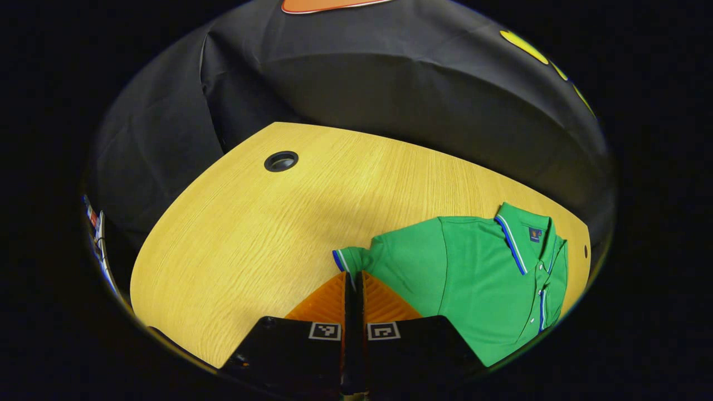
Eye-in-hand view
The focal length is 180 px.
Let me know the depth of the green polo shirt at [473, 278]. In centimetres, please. 12.9 cm
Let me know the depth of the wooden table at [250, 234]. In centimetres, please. 15.4 cm
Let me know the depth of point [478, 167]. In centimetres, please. 25.7 cm
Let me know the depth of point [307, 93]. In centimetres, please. 26.9 cm
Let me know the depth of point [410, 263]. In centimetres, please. 14.8 cm
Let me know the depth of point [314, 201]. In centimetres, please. 18.8 cm
